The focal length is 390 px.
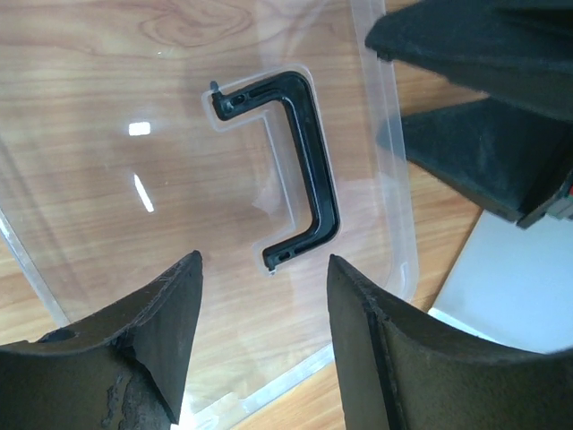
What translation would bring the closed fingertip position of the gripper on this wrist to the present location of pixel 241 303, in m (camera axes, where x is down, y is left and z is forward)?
(0.026, 0.014, 0.047)

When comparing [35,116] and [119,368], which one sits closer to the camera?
[119,368]

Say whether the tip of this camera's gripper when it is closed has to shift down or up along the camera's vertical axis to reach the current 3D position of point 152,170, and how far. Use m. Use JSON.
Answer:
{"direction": "up", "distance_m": 0.037}

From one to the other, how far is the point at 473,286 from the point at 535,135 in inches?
4.16

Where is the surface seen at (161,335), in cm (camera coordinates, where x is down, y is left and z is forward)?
(2.9, 3.0, 9.0)

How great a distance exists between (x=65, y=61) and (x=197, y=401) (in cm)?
16.8

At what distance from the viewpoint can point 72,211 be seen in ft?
0.478

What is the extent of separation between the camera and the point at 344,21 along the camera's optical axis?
0.184 metres

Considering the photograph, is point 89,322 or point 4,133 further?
point 4,133

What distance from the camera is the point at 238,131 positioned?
0.564 ft

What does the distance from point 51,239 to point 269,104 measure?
10.7 centimetres

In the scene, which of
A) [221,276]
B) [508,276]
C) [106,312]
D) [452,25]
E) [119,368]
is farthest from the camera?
[508,276]

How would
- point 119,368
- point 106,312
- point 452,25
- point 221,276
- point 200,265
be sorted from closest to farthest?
point 119,368 < point 106,312 < point 452,25 < point 200,265 < point 221,276

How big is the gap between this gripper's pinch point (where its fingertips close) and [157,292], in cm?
5.4

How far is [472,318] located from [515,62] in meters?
0.178

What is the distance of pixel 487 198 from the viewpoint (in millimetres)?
193

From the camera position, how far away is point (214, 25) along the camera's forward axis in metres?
0.155

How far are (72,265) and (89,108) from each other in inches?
2.45

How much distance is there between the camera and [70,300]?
0.502 ft

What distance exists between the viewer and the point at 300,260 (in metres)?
0.207

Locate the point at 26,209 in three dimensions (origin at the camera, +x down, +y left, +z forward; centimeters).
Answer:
(-0.2, 9.6, 13.7)

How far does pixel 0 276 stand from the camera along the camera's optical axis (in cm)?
13.8

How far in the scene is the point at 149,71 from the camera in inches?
5.80

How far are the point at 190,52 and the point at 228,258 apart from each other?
9.3 centimetres

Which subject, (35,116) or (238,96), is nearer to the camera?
(35,116)

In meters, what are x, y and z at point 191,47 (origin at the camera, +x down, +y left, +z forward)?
(-0.067, 0.038, 0.153)

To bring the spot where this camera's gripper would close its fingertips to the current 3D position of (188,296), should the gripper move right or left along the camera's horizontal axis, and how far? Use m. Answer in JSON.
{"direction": "left", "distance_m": 0.022}
